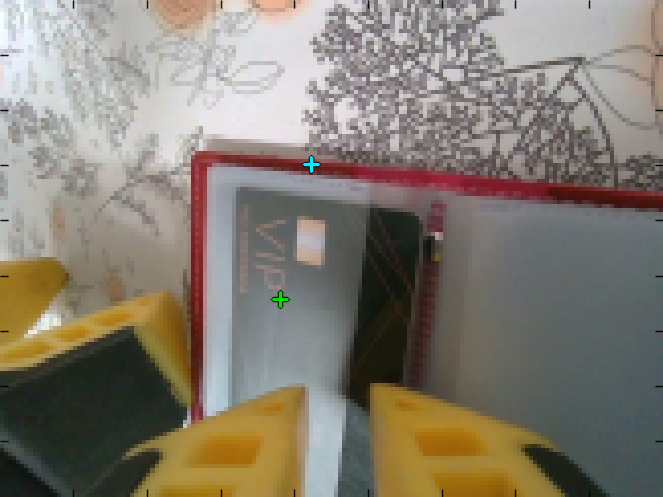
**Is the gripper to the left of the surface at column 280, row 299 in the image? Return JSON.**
{"estimate": false}

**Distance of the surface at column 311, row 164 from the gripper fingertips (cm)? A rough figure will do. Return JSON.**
{"estimate_cm": 6}

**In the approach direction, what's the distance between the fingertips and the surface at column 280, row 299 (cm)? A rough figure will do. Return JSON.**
{"estimate_cm": 3}

